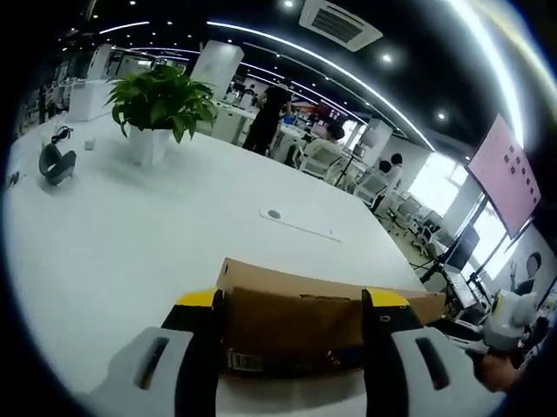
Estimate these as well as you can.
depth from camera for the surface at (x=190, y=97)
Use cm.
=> About 41.3 cm
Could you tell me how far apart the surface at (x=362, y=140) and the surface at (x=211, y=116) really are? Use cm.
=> About 339.0 cm
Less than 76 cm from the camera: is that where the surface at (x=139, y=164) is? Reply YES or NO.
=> YES
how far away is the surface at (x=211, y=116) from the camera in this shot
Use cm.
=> About 50.8 cm
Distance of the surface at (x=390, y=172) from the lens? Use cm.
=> About 282.4 cm
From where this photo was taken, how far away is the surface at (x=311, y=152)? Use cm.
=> About 230.3 cm
